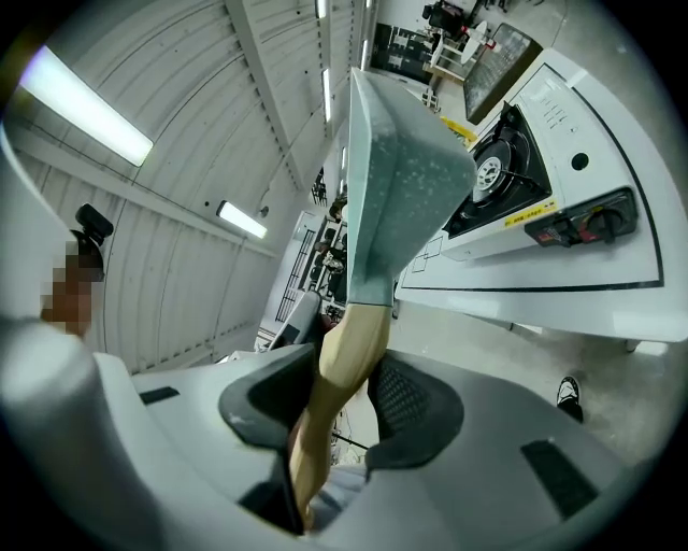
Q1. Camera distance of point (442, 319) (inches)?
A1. 54.0in, roughly.

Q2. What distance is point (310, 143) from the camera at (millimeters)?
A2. 3467mm or so.

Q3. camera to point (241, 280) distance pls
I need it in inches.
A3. About 119.4in.

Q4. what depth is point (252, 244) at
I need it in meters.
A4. The depth is 2.697m.

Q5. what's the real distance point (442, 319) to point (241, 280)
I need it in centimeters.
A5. Approximately 349.2cm.

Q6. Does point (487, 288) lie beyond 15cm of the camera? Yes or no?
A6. yes

